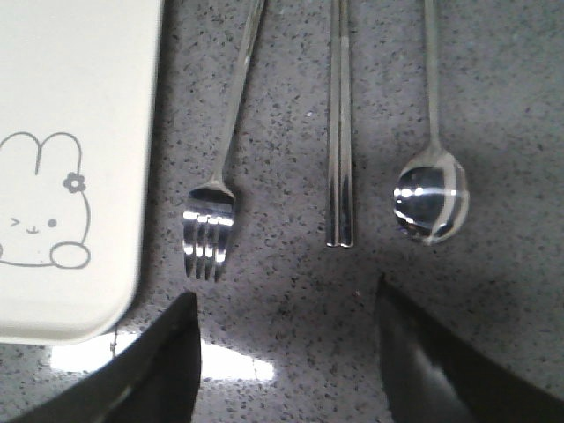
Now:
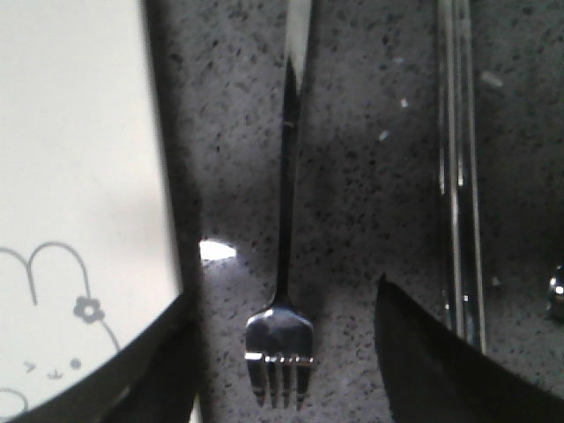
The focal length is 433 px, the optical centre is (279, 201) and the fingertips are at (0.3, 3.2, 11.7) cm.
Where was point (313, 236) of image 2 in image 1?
[245, 154]
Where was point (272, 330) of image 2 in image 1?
[207, 199]
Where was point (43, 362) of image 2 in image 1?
[26, 219]
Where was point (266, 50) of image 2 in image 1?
[231, 40]
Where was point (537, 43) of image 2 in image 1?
[388, 58]
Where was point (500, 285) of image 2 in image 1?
[366, 202]
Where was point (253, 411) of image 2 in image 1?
[180, 280]
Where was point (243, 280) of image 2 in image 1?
[192, 178]
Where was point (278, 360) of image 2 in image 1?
[207, 222]
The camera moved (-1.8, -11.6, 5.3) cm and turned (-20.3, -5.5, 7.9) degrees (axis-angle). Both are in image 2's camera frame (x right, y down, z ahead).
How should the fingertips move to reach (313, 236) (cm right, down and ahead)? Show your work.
Match in image 1: (245, 154)
Lens distortion: small
With the camera's turn undone = (245, 154) rotated by (20.3, 5.5, -7.9) degrees = (267, -11)
Parallax in y = -11 - 236 = -247 px
Pixels from centre = -11 - 201 = -212 px
Depth = (focal length × move down - pixels from centre × move ahead) / parallax = (433 × (-11.6) - (-212) × 5.3) / (-247) = (-5022.8 - (-1123.6)) / (-247) = -3899.2 / (-247) = 15.8 cm
Right of the camera = (x - centre x) × depth / focal length = (313 - 279) × 15.8 / 433 = 1.2 cm
Down from the camera = (y - centre y) × depth / focal length = (236 - 201) × 15.8 / 433 = 1.3 cm
From the fingertips = (right, down, depth) - fingertips = (1.2, 1.3, 15.8) - (0.3, 3.2, 11.7) = (0.9, -1.9, 4.1) cm
Would the fingertips close on that exact spot? no
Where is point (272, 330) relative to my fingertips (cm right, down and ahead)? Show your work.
Match in image 1: (207, 199)
Lens distortion: small
With the camera's turn undone = (207, 199) rotated by (20.3, 5.5, -7.9) degrees = (236, 48)
Parallax in y = 48 - 330 = -282 px
Pixels from centre = 48 - 201 = -153 px
Depth = (focal length × move down - pixels from centre × move ahead) / parallax = (433 × (-11.6) - (-153) × 5.3) / (-282) = (-5022.8 - (-810.9)) / (-282) = -4211.9 / (-282) = 14.9 cm
Right of the camera = (x - centre x) × depth / focal length = (272 - 279) × 14.9 / 433 = -0.2 cm
Down from the camera = (y - centre y) × depth / focal length = (330 - 201) × 14.9 / 433 = 4.4 cm
From the fingertips = (right, down, depth) - fingertips = (-0.2, 4.4, 14.9) - (0.3, 3.2, 11.7) = (-0.5, 1.2, 3.2) cm
Would the fingertips close on that exact spot? no
